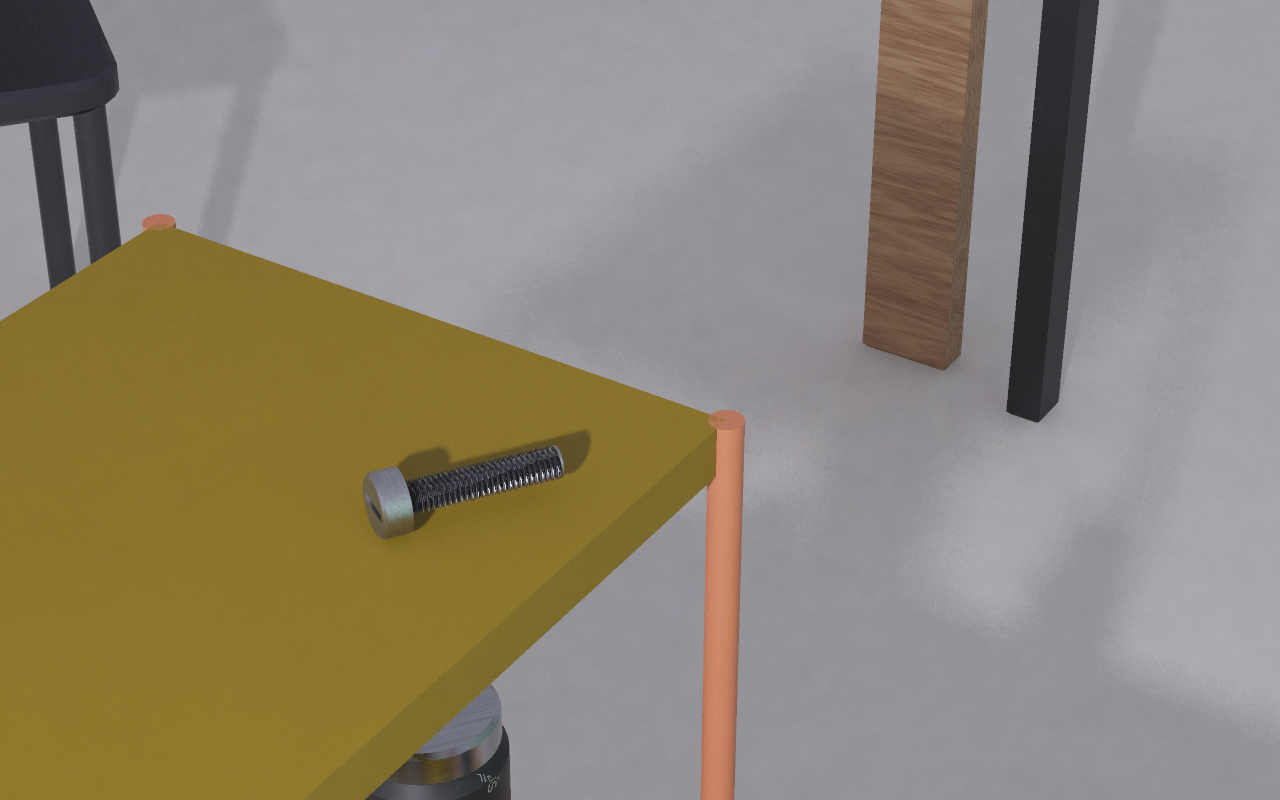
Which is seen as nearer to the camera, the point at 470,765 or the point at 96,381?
the point at 96,381

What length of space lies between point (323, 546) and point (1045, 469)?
192.0cm

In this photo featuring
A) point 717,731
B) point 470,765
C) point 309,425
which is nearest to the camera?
point 309,425

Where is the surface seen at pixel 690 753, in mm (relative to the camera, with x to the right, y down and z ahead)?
(41, 290, 2272)

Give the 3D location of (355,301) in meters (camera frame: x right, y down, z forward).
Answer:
(-0.089, -0.031, 0.866)

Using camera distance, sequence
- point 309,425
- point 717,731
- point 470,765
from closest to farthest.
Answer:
point 309,425
point 717,731
point 470,765

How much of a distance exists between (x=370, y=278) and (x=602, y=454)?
7.020 feet

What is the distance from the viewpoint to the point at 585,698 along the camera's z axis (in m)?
2.33

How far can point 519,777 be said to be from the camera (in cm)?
224.6

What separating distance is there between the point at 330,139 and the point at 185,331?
2.35 meters

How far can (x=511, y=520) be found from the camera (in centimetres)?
76.8

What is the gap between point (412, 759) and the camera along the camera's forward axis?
0.99m

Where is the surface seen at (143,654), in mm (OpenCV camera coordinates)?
(-128, 66, 717)

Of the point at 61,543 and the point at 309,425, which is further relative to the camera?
the point at 309,425

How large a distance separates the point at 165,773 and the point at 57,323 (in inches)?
8.67

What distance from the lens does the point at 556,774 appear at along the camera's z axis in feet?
7.38

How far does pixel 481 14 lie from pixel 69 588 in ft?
9.08

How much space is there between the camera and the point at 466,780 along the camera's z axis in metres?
1.01

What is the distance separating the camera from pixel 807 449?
264.6 cm

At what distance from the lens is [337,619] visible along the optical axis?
2.395 ft

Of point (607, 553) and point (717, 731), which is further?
point (717, 731)

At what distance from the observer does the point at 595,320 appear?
284.3 centimetres

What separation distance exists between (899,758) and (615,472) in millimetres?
1520
